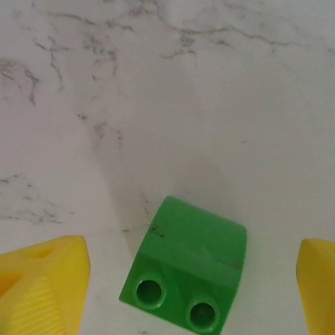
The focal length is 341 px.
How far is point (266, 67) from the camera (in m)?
0.131
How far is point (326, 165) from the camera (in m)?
0.127
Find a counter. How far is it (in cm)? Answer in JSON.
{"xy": [260, 73], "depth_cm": 13.1}
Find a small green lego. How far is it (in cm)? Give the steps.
Position in the image: (187, 268)
Endpoints: (139, 247), (238, 287)
Size in pixels = sqrt((238 - 139)^2 + (287 - 247)^2) = 107 px
Actual size ≈ 3.1 cm
Depth = focal length * actual size / size in pixels = 341 * 3.1 / 107 = 9.9 cm
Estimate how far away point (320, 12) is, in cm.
13.2
